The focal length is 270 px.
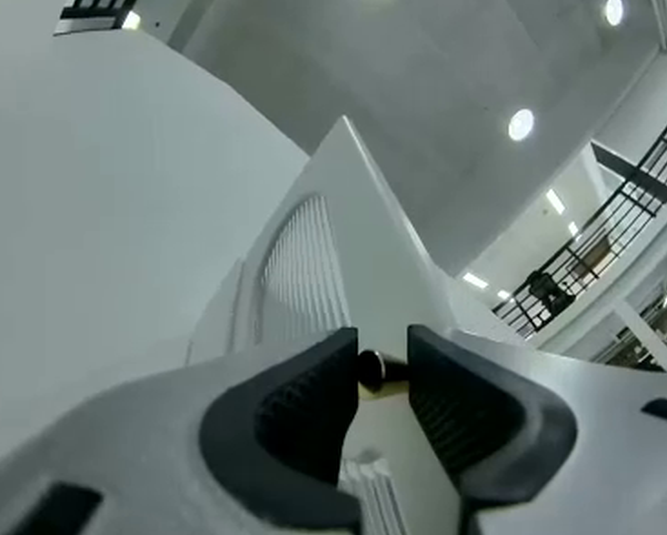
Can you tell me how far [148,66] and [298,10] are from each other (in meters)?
3.169

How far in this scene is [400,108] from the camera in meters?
4.071

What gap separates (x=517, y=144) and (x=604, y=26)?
3.311 metres

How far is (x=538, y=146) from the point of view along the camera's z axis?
4.375m

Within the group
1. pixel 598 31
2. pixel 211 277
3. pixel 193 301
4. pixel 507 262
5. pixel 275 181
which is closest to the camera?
pixel 193 301

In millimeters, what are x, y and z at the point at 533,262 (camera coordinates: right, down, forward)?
(5575, 136, 6609)

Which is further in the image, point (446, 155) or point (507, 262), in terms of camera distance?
point (507, 262)

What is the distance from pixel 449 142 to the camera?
453.9 centimetres

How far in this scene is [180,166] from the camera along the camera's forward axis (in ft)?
2.964

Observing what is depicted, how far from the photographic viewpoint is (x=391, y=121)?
13.957ft

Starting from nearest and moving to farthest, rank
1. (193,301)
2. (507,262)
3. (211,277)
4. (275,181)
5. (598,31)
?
(193,301) < (211,277) < (275,181) < (598,31) < (507,262)

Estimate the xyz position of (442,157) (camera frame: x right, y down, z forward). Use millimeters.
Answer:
(2129, -2112, 4774)

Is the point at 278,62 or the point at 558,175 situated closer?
the point at 278,62

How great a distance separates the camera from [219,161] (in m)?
1.078

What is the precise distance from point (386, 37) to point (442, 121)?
1842 millimetres

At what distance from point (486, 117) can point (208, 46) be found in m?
5.016

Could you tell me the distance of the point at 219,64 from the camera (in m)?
3.419

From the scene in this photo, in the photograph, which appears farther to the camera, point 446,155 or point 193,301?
point 446,155

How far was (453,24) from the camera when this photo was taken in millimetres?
2941

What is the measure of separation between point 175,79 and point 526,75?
18.208ft

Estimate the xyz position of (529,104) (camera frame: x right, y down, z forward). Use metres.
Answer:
(3.822, -3.033, 3.843)

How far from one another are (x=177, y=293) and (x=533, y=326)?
16.408 ft

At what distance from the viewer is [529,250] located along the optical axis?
20.344ft
